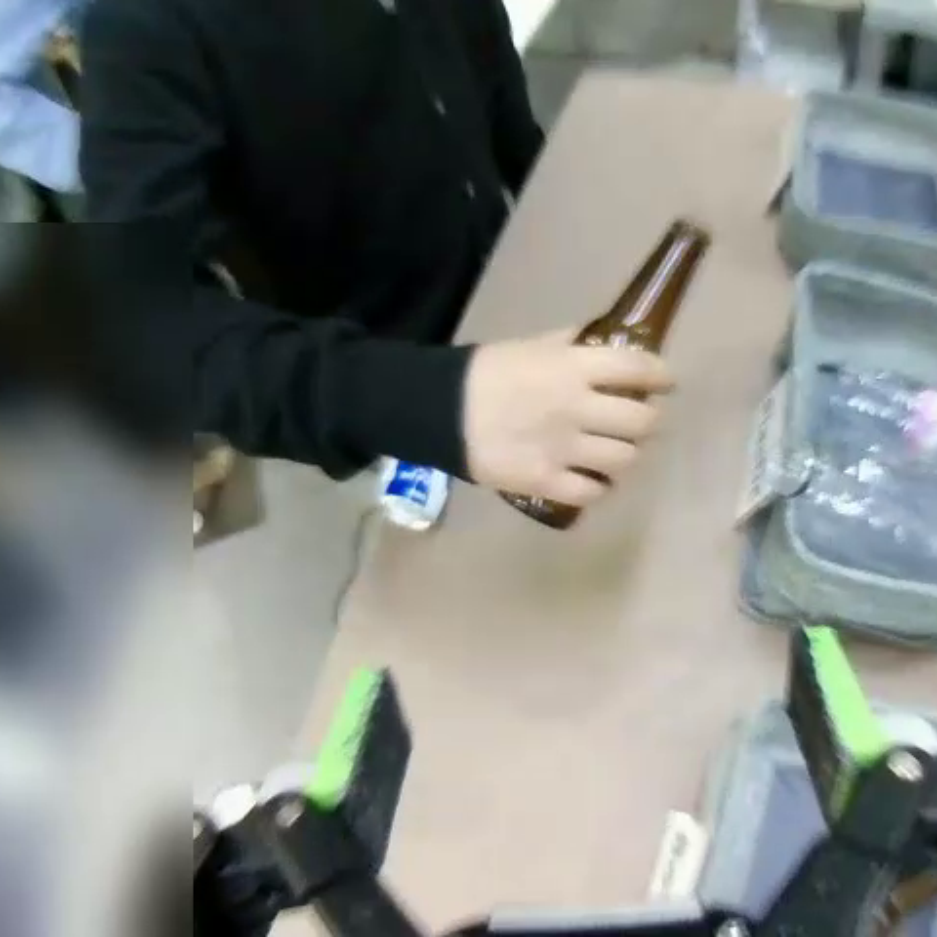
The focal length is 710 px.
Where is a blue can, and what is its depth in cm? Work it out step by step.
Location: (410, 492)
Opposite edges: (380, 488), (446, 505)
Apparent size = sqrt((446 - 380)^2 + (505 - 488)^2) = 68 px
True size: about 5.6 cm
Distance = focal length * true size / apparent size = 710 * 5.6 / 68 = 58.5 cm
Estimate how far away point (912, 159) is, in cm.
76.1
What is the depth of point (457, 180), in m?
0.683
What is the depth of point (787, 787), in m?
0.456
